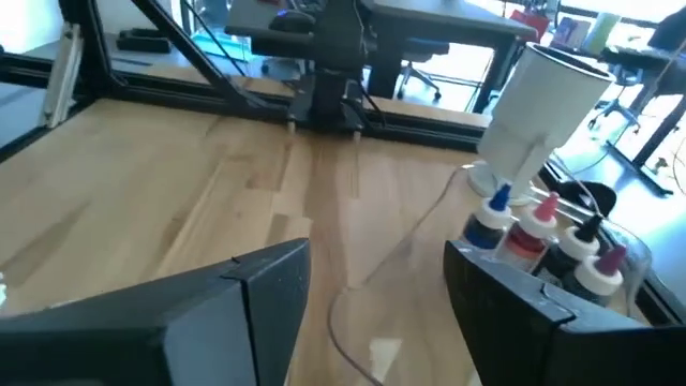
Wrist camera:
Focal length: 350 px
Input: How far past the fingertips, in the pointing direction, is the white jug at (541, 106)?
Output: 0.322 meters.
